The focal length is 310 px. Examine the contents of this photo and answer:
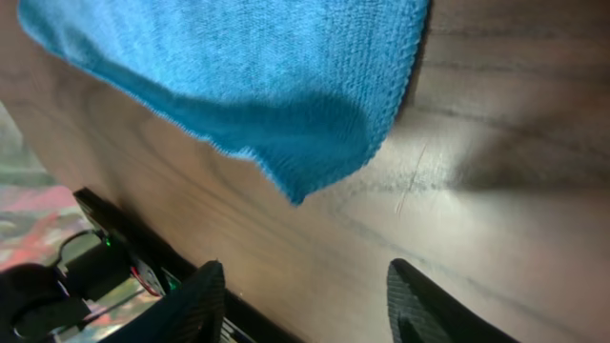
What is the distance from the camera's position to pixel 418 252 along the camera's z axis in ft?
0.407

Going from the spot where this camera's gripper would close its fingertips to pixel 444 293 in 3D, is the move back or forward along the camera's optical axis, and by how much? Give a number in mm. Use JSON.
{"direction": "back", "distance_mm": 24}

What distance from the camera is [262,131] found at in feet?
0.443

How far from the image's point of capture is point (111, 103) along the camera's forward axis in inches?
10.29

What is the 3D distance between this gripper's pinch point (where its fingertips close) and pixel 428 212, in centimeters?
5.3

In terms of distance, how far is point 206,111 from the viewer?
0.162 m

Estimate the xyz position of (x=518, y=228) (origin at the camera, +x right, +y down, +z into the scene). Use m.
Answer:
(0.066, 0.018, 0.094)

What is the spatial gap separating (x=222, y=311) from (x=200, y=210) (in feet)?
0.541

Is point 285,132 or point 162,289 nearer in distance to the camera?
point 285,132

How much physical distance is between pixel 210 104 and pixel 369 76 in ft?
0.306

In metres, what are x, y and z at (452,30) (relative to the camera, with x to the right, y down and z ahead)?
(0.039, -0.037, 0.080)

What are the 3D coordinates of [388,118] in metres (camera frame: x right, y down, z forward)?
(0.027, -0.016, 0.098)

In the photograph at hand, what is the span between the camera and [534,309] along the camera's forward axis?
0.340ft

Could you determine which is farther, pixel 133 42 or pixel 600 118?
pixel 133 42

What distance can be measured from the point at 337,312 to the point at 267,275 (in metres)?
0.062

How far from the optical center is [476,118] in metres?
0.087

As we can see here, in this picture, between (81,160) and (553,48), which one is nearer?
(553,48)

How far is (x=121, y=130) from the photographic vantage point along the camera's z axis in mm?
276

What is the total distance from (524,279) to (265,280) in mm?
173

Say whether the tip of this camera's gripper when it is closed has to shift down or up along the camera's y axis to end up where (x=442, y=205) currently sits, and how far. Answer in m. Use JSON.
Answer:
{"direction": "up", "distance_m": 0.023}

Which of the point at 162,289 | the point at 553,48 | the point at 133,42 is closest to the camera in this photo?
the point at 553,48

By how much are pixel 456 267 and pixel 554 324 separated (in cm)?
3.3

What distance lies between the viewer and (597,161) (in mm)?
74

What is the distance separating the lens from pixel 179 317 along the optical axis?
63 millimetres

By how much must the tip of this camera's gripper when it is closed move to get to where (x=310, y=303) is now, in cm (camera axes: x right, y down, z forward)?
(0.6, 5.4, 11.0)

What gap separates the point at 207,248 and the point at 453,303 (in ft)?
0.817

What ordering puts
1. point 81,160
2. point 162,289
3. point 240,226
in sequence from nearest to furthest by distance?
point 240,226 → point 162,289 → point 81,160
